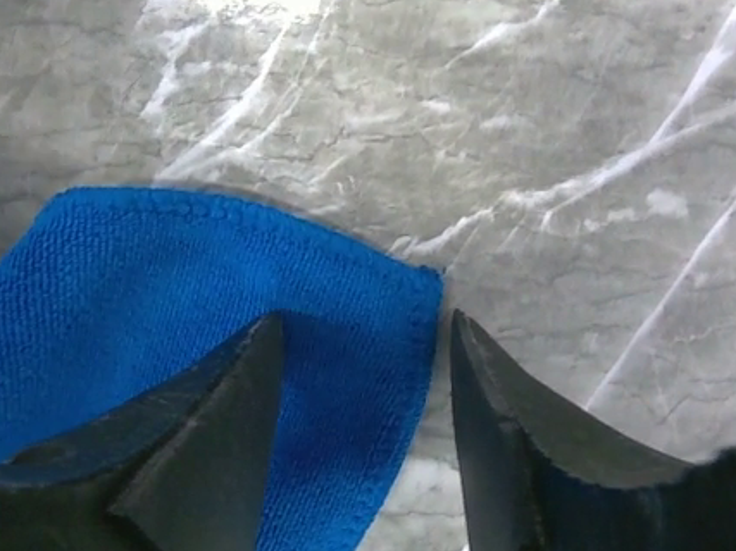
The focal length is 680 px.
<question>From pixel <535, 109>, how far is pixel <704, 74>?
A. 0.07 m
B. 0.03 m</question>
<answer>B</answer>
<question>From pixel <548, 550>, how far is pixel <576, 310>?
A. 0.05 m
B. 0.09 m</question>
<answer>B</answer>
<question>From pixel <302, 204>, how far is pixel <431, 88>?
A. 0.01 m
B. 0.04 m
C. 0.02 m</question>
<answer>B</answer>
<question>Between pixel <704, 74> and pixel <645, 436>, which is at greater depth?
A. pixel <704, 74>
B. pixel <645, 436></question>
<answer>B</answer>
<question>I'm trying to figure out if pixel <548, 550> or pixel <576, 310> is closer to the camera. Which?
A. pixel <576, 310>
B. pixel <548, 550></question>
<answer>B</answer>
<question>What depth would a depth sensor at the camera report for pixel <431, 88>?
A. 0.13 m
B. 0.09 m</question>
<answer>A</answer>
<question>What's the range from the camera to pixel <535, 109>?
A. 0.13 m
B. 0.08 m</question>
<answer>A</answer>
